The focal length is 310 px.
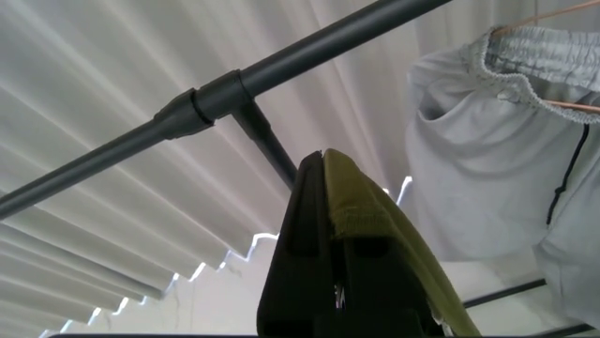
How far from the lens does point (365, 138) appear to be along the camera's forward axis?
1.134 metres

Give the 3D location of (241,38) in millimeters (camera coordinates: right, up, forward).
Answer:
(-147, 351, 801)

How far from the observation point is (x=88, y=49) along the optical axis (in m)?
0.749

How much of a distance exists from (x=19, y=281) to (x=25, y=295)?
0.130 metres

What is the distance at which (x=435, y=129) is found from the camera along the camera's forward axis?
463mm

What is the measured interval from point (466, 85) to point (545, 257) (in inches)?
19.62

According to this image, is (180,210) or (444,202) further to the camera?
(180,210)

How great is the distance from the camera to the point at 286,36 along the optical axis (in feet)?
2.679

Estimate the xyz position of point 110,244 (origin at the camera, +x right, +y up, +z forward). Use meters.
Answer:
(-0.807, -0.316, 1.302)

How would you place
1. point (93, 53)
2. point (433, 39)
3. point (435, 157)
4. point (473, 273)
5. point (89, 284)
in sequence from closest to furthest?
point (435, 157)
point (93, 53)
point (433, 39)
point (473, 273)
point (89, 284)

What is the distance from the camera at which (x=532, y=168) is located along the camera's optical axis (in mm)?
438

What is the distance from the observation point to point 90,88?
819mm

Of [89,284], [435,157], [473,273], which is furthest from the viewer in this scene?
[89,284]

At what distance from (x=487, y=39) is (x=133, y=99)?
867mm

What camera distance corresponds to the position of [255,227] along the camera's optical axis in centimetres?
142.9

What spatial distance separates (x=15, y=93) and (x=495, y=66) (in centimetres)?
106.6

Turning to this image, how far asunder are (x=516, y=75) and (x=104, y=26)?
841mm

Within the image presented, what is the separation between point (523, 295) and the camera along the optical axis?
97.2 centimetres

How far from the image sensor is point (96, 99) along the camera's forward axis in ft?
2.767

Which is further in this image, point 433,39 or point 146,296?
point 146,296

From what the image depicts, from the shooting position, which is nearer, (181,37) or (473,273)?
(181,37)

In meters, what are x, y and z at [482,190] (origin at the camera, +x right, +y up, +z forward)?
(0.343, -0.035, 0.557)

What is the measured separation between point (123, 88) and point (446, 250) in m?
0.961
